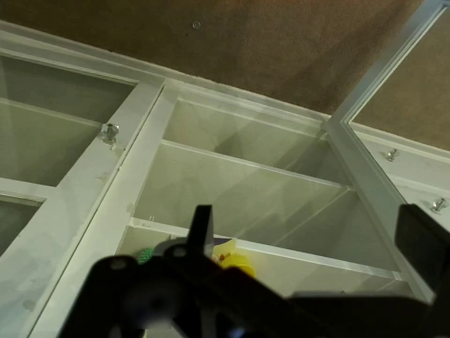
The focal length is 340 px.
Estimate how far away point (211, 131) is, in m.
1.083
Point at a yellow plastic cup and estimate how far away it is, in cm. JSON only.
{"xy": [236, 258], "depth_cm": 56.9}
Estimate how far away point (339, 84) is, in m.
1.120
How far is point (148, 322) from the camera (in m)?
0.114
